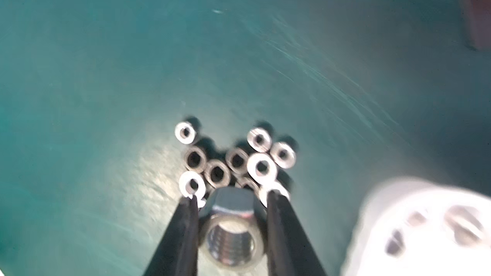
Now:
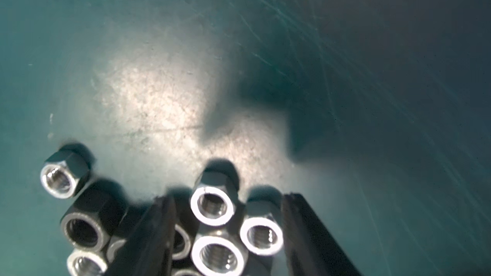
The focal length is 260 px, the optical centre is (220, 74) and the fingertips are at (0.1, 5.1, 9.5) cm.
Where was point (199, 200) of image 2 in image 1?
[254, 137]
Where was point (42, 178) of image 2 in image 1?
[176, 130]
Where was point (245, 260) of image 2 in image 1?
[276, 170]
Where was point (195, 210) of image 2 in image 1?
[251, 143]
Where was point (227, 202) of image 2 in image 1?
[267, 140]
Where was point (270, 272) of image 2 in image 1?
[288, 176]
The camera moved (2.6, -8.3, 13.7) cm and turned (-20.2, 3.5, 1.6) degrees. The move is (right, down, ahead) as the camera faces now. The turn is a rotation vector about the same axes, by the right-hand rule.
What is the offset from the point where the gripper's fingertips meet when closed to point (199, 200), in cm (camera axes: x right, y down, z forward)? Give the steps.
In image 1: (254, 137)
Lens distortion: small
Corrected for the turn = (254, 137) rotated by (20.2, -3.5, -1.6) degrees = (238, 43)
Disparity in y = 43 - 200 = -157 px
Pixels from centre = 43 - 74 = -31 px
Depth = (focal length · move down - pixels from centre · move ahead) / disparity = (260 · (-8.3) - (-31) · 13.7) / (-157) = (-2158 - (-424.7)) / (-157) = -1733.3 / (-157) = 11.0 cm
Right of the camera ≈ -0.9 cm
Down from the camera ≈ 5.0 cm
From the fingertips = (right, down, depth) - fingertips = (-0.9, 5.0, 11.0) - (0.1, 5.1, 9.5) = (-1.0, -0.1, 1.5) cm
Between the fingers? maybe
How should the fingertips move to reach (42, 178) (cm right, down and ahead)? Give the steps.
In image 1: (176, 130)
Lens distortion: small
Corrected for the turn = (176, 130) rotated by (20.2, -3.5, -1.6) degrees = (160, 39)
Disparity in y = 39 - 178 = -139 px
Pixels from centre = 39 - 74 = -35 px
Depth = (focal length · move down - pixels from centre · move ahead) / disparity = (260 · (-8.3) - (-35) · 13.7) / (-139) = (-2158 - (-479.5)) / (-139) = -1678.5 / (-139) = 12.1 cm
Right of the camera ≈ -8.3 cm
Down from the camera ≈ 4.5 cm
From the fingertips = (right, down, depth) - fingertips = (-8.3, 4.5, 12.1) - (0.1, 5.1, 9.5) = (-8.4, -0.6, 2.6) cm
Between the fingers? no
